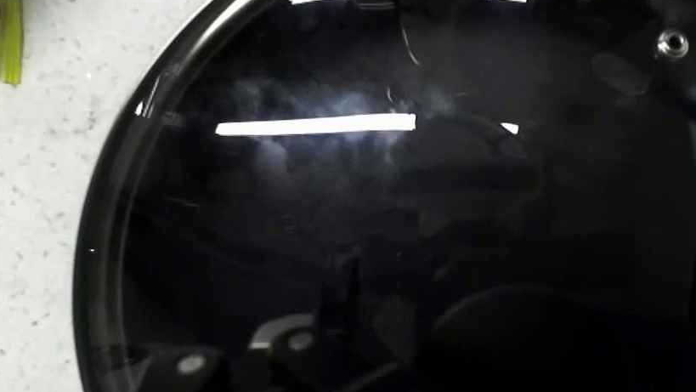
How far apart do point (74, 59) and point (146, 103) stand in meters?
0.076

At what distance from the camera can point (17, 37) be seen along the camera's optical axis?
27.1 centimetres

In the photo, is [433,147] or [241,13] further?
[433,147]

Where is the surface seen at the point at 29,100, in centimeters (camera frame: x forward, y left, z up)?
(27.6, 13.3, 4.0)

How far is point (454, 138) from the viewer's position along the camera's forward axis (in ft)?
0.839

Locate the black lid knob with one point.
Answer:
[512, 318]

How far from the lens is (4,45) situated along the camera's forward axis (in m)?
0.270

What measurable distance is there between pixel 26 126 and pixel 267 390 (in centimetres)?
21.8

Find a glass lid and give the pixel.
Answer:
[404, 188]

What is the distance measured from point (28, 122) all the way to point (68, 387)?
11.8cm

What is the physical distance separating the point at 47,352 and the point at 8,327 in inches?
0.78

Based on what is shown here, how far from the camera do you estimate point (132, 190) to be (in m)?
0.230

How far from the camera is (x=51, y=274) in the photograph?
28.5cm

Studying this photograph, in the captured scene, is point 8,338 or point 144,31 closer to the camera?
point 144,31

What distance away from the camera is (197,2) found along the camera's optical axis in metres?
0.265

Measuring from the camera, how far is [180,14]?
266 mm

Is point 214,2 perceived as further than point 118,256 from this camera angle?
No

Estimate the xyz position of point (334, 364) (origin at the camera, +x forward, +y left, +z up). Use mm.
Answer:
(105, 2, -28)

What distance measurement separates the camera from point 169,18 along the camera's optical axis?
0.874ft
